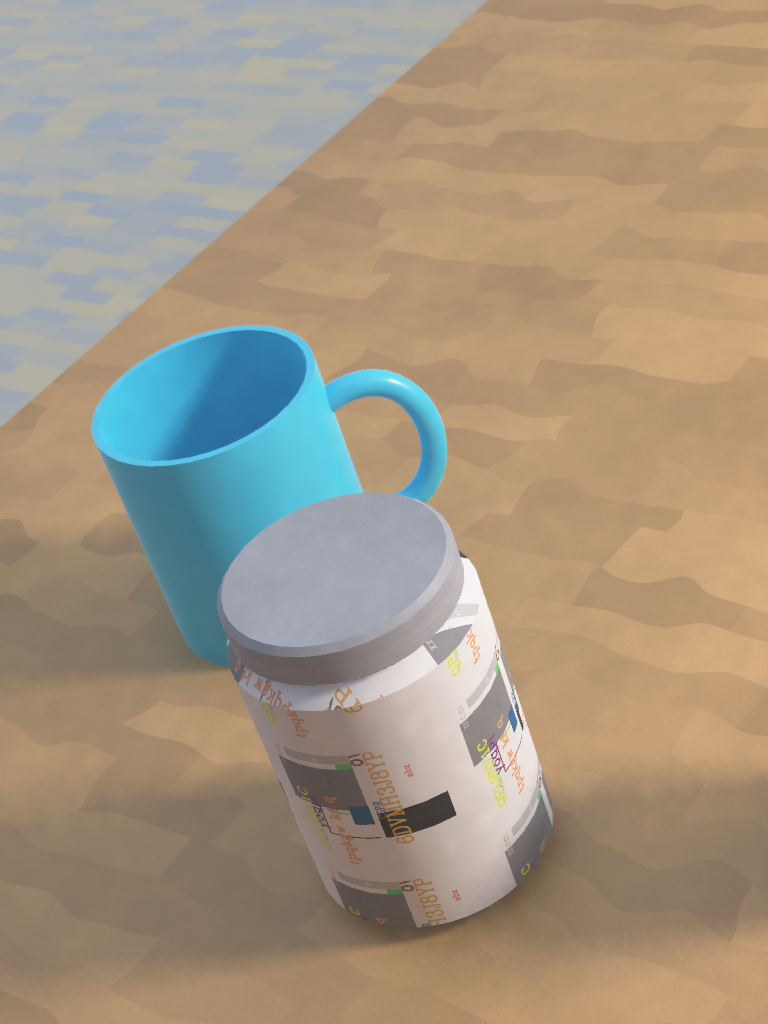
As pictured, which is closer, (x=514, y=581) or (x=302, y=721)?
(x=302, y=721)

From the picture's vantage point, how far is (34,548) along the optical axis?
0.866m

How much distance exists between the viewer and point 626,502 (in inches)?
30.58

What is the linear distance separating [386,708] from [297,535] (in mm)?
66

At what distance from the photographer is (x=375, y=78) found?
117.58 inches

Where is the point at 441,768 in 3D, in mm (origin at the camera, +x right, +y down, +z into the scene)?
(17, 75, 594)

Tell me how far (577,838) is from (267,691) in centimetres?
12.5

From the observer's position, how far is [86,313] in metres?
2.665

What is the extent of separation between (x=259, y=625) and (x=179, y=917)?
0.453 feet

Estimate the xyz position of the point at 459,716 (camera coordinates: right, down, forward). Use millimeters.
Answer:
(22, 59, 590)

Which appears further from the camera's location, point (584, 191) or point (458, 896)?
point (584, 191)

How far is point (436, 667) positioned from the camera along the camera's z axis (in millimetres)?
577

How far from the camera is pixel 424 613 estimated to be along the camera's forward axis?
0.572 m

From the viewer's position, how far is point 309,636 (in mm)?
571

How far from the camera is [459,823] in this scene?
1.990 feet

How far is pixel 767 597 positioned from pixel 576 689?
0.075 metres

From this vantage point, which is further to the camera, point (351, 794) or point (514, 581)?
point (514, 581)
